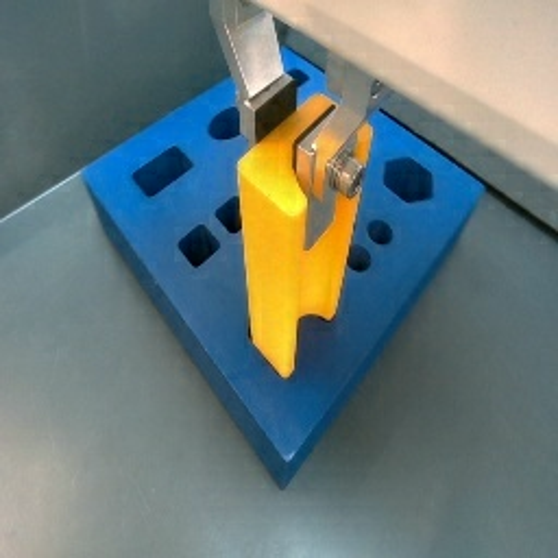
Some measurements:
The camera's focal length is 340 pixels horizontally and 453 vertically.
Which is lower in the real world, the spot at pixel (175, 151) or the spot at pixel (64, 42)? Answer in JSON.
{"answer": "spot at pixel (175, 151)"}
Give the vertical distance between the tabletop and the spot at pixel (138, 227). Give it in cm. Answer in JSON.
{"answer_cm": 5.0}
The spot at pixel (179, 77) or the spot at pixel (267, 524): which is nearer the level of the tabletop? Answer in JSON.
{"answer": "spot at pixel (267, 524)"}
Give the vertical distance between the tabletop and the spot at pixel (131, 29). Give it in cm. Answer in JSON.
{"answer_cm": 7.2}
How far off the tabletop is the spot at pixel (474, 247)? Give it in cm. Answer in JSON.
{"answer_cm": 0.0}
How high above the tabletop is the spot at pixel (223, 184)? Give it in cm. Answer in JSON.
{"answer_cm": 5.0}
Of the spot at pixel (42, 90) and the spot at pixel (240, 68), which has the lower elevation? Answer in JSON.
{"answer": "spot at pixel (42, 90)"}
